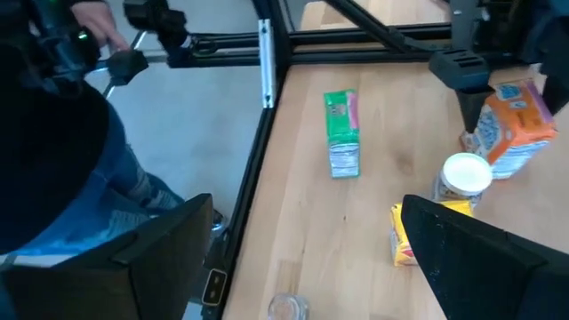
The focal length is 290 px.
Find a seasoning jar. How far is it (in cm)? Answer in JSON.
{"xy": [463, 180], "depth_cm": 29.4}
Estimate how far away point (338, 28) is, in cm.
56.9
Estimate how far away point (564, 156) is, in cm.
37.8
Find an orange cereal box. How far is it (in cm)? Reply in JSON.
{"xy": [514, 132], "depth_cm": 29.2}
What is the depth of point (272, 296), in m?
0.392
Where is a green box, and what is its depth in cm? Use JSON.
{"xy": [340, 101], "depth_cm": 35.8}
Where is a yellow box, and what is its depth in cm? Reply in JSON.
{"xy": [404, 257], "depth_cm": 32.2}
